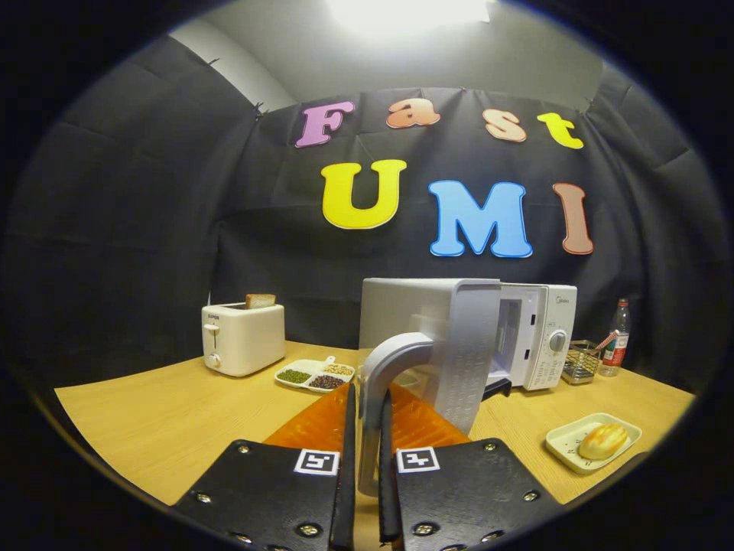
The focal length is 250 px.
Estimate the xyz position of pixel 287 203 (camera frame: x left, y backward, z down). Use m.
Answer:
(0.300, -0.885, -0.317)

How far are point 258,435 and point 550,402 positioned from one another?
49.3 cm

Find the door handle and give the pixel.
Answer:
(384, 383)

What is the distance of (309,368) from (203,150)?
1.027 m

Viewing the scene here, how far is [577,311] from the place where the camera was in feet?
1.980

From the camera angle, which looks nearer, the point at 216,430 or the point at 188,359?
the point at 216,430

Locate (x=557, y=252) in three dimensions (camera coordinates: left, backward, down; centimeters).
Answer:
(-62.7, -64.7, -9.3)

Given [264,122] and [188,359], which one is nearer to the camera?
[188,359]

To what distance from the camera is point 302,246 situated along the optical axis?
85.8 cm

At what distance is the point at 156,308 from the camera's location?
0.612 m

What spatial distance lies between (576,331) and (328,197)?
3.362 ft

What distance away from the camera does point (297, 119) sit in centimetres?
97.1

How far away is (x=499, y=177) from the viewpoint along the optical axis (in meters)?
0.728

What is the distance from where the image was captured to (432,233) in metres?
0.767

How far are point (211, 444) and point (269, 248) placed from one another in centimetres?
78.3

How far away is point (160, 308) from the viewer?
63.1cm

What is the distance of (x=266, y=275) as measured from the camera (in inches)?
34.14

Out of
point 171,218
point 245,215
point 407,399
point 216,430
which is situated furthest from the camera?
point 245,215
